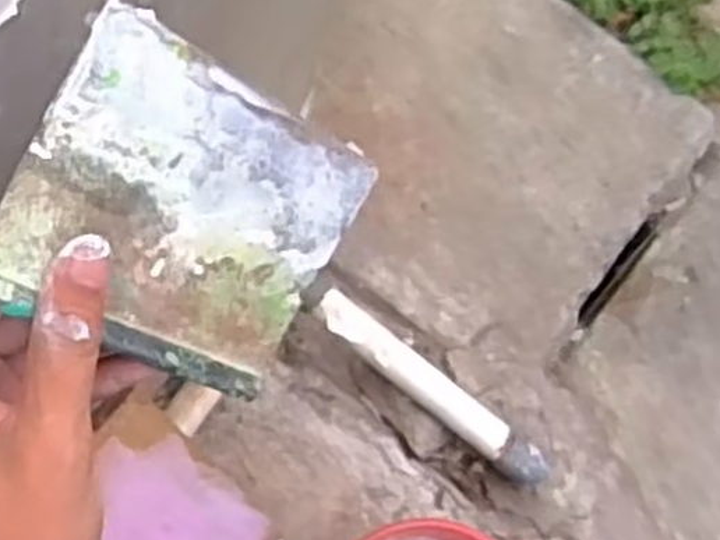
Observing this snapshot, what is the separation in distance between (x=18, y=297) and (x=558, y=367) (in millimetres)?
1218

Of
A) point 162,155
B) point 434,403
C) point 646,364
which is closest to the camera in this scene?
point 162,155

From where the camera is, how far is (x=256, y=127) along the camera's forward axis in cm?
32.3

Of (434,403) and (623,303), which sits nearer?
(434,403)

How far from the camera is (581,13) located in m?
1.482

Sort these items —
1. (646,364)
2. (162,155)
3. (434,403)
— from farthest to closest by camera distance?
1. (646,364)
2. (434,403)
3. (162,155)

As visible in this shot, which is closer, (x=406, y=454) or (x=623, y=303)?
(x=406, y=454)

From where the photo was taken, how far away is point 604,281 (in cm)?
144.1

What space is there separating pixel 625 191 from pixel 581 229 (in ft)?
0.246

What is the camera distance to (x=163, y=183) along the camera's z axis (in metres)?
0.311

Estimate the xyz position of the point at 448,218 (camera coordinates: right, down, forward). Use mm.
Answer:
(110, -64, 1406)

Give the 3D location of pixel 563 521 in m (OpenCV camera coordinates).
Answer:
(0.249, 0.311, 1.372)

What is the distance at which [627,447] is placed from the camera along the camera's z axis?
1.411 metres

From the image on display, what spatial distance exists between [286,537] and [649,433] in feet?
1.597

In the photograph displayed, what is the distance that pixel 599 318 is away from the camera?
1447mm

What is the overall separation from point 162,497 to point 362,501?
391 mm

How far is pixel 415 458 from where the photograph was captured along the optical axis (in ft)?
4.355

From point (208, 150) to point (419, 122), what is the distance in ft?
3.775

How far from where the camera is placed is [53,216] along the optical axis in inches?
11.50

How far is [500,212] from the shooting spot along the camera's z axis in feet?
4.748

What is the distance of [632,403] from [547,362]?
12.6 centimetres

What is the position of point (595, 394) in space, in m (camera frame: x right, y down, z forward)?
(0.299, 0.161, 1.438)

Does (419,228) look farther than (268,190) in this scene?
Yes
